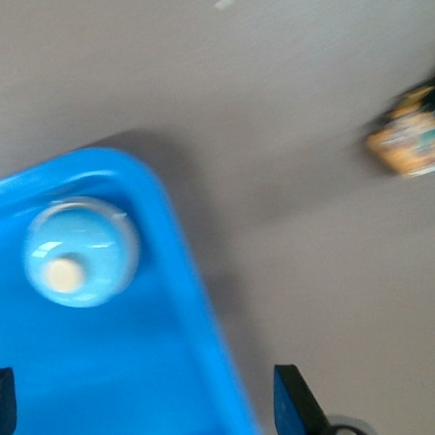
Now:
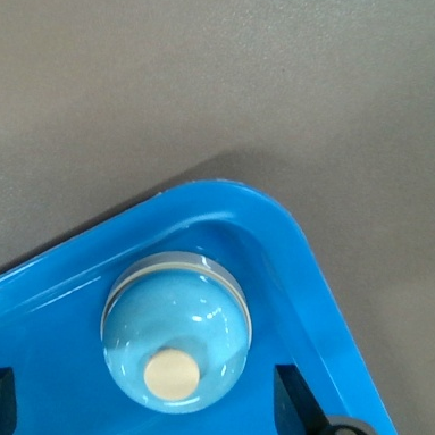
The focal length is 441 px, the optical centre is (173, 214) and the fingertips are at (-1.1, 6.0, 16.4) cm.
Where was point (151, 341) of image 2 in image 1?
[56, 253]
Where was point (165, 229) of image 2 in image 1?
[71, 177]
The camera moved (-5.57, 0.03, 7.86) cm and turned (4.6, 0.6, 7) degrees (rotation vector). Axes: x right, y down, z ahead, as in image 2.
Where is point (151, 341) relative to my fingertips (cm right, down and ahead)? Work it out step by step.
Match in image 1: (56, 253)
Lens distortion: small
With the camera's turn undone = (56, 253) rotated by (-4.6, -0.6, -7) degrees = (58, 304)
Shift in x = 58 - 151 = -93 px
Pixels from centre = 58 - 173 = -115 px
Depth = (focal length * move right - pixels from centre * move ahead) / shift = (441 * (-5.57) - (-115) * 7.86) / (-93) = (-2456.37 - (-903.9)) / (-93) = -1552.47 / (-93) = 16.7 cm
Right of the camera = (x - centre x) * depth / focal length = (151 - 173) * 16.7 / 441 = -0.8 cm
Down from the camera = (y - centre y) * depth / focal length = (341 - 214) * 16.7 / 441 = 4.8 cm
Offset = (right, down, depth) - fingertips = (-0.8, 4.8, 16.7) - (-1.1, 6.0, 16.4) = (0.3, -1.2, 0.3) cm
Between the fingers? maybe
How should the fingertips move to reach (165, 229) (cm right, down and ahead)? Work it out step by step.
Match in image 1: (71, 177)
Lens distortion: small
With the camera's turn undone = (71, 177) rotated by (-4.6, -0.6, -7) degrees = (65, 225)
Shift in x = 65 - 165 = -100 px
Pixels from centre = 65 - 173 = -108 px
Depth = (focal length * move right - pixels from centre * move ahead) / shift = (441 * (-5.57) - (-108) * 7.86) / (-100) = (-2456.37 - (-848.88)) / (-100) = -1607.49 / (-100) = 16.1 cm
Right of the camera = (x - centre x) * depth / focal length = (165 - 173) * 16.1 / 441 = -0.3 cm
Down from the camera = (y - centre y) * depth / focal length = (229 - 214) * 16.1 / 441 = 0.5 cm
Offset = (right, down, depth) - fingertips = (-0.3, 0.5, 16.1) - (-1.1, 6.0, 16.4) = (0.8, -5.5, -0.3) cm
Between the fingers? no
